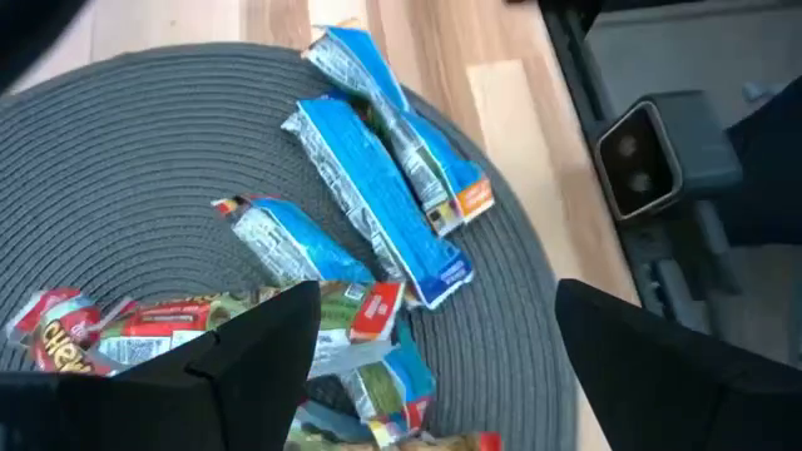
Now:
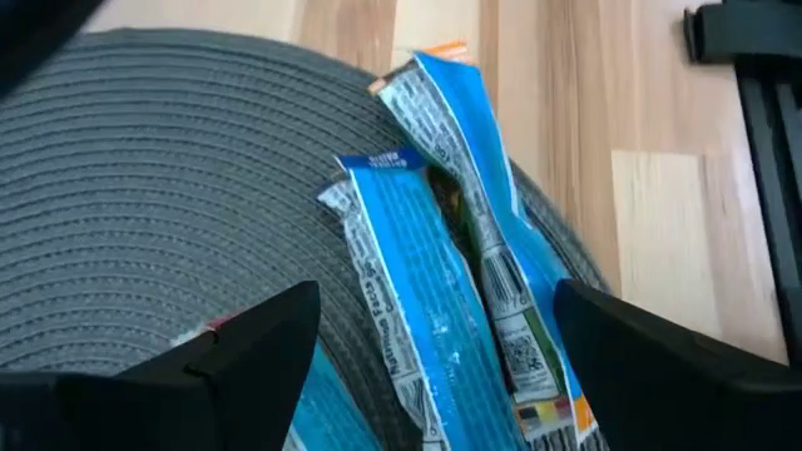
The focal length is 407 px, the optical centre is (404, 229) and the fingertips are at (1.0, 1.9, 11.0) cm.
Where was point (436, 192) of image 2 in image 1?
[356, 110]
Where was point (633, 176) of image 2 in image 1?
[482, 78]
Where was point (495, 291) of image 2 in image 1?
[400, 148]
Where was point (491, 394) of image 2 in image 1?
[406, 206]
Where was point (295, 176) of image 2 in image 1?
[263, 122]
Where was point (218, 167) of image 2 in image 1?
[211, 127]
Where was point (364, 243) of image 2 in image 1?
[315, 143]
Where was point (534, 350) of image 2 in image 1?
[428, 173]
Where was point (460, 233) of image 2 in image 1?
[376, 129]
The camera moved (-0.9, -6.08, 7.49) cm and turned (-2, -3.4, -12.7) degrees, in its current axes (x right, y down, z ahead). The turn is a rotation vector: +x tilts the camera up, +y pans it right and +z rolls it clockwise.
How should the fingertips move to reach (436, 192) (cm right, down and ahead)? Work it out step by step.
In image 1: (356, 110)
Lens distortion: small
Corrected for the turn = (356, 110) rotated by (2, 3.4, 12.7) degrees = (409, 90)
Parallax in y = 90 − 192 = -102 px
Pixels from centre = 90 − 229 = -139 px
Depth = (focal length × move down − pixels from centre × move ahead) / parallax = (407 × (-6.08) − (-139) × 7.49) / (-102) = (-2474.56 − (-1041.11)) / (-102) = -1433.45 / (-102) = 14.1 cm
Right of the camera = (x − centre x) × depth / focal length = (436 − 404) × 14.1 / 407 = 1.1 cm
Down from the camera = (y − centre y) × depth / focal length = (192 − 229) × 14.1 / 407 = -1.3 cm
Offset = (right, down, depth) − fingertips = (1.1, -1.3, 14.1) − (1.0, 1.9, 11.0) = (0.1, -3.2, 3.1) cm
Is that point where the fingertips would close? no
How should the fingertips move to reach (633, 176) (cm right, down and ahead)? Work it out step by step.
In image 1: (482, 78)
Lens distortion: small
Corrected for the turn = (482, 78) rotated by (2, 3.4, 12.7) degrees = (542, 83)
Parallax in y = 83 − 176 = -93 px
Pixels from centre = 83 − 229 = -146 px
Depth = (focal length × move down − pixels from centre × move ahead) / parallax = (407 × (-6.08) − (-146) × 7.49) / (-93) = (-2474.56 − (-1093.54)) / (-93) = -1381.02 / (-93) = 14.8 cm
Right of the camera = (x − centre x) × depth / focal length = (633 − 404) × 14.8 / 407 = 8.3 cm
Down from the camera = (y − centre y) × depth / focal length = (176 − 229) × 14.8 / 407 = -1.9 cm
Offset = (right, down, depth) − fingertips = (8.3, -1.9, 14.8) − (1.0, 1.9, 11.0) = (7.3, -3.8, 3.8) cm
Is that point where the fingertips would close? no
